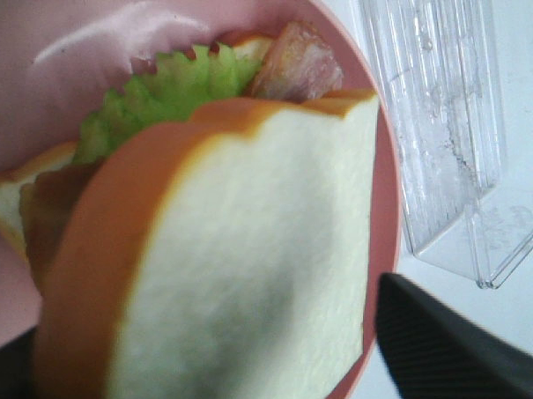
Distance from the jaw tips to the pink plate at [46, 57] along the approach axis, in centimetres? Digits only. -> 4.2
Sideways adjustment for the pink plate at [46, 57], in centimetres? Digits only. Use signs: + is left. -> 6.3
